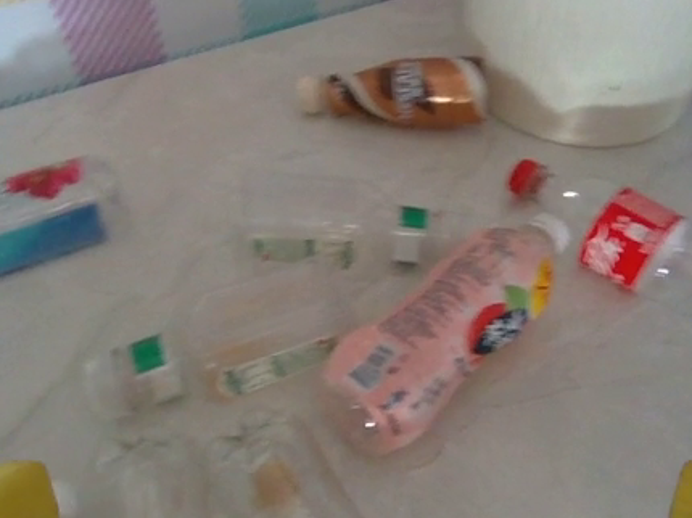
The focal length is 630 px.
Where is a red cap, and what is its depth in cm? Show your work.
Location: (525, 180)
Edges: (517, 195), (536, 161)
Span in pixels = √((536 − 517)² + (195 − 161)²) = 39 px
Physical span ≈ 3.0 cm
Distance from the camera = focal length × physical span ÷ span in pixels = 630 × 3.0 ÷ 39 = 48.5 cm
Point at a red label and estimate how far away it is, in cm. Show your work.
Location: (633, 229)
Edges: (607, 277), (652, 201)
Span in pixels = √((652 − 607)² + (277 − 201)²) = 88 px
Physical span ≈ 6.1 cm
Distance from the camera = focal length × physical span ÷ span in pixels = 630 × 6.1 ÷ 88 = 43.7 cm
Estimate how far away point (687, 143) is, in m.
0.568
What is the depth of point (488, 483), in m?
0.372
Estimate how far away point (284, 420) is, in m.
0.395
